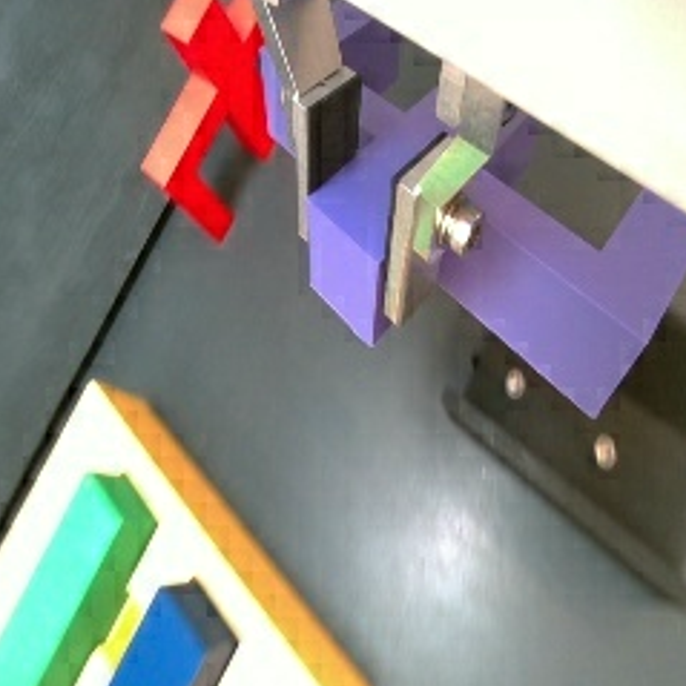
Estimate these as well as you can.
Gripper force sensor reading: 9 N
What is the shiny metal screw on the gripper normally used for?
It is used to fasten parts together.
camera to the spot located at (592, 452) longer than camera to the surface at (317, 420)?
no
For this image, determine the depth of the surface at (647, 208).
15.5 centimetres
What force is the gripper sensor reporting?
9 N
Which is nearest the camera out of the surface at (124, 110) and the surface at (345, 133)?
the surface at (345, 133)
what's the real distance the surface at (96, 552) to the spot located at (592, 452)
26.9 centimetres
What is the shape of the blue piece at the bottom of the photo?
A rectangular block
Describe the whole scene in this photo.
A gripper is holding a purple block with angular arms above a dark surface. A red angular piece lies near the top left, and a white board with an orange side holding green and blue pieces is at the bottom left. A black plate with screws is at the right.
